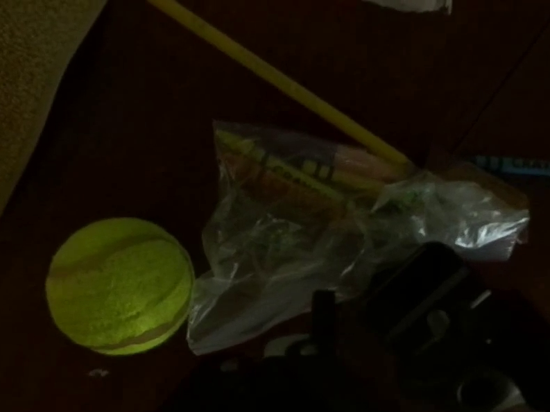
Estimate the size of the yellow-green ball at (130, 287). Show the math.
Physical span ≈ 6.0 cm
Endpoints: (49, 272), (189, 299)
Apparent span = √((189 - 49)² + (299 - 272)²) = 143 px
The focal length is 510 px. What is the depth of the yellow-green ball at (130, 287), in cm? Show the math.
Distance from the camera = focal length · physical span / apparent span = 510 · 6.0 / 143 = 21.4 cm
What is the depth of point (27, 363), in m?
0.284
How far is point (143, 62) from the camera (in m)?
0.244
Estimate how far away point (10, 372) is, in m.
0.285
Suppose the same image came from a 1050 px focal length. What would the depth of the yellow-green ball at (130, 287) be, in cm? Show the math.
Distance from the camera = focal length · physical span / apparent span = 1050 · 6.0 / 143 = 44.1 cm
